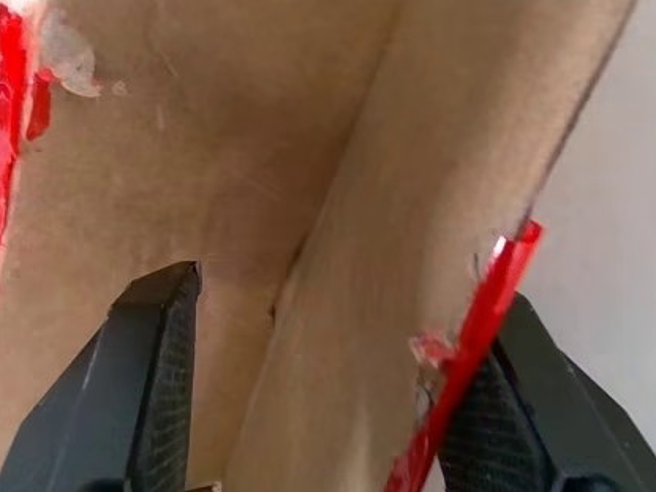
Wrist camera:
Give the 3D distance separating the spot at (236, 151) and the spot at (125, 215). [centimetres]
2.1
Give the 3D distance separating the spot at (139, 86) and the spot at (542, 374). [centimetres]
6.3
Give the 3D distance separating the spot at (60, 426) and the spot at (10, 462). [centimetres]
0.6
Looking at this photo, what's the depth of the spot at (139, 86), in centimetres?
8.6
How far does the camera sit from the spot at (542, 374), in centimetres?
6.8
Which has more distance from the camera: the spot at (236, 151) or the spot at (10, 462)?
spot at (236, 151)
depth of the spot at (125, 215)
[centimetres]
9.3
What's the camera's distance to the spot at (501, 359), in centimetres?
6.8
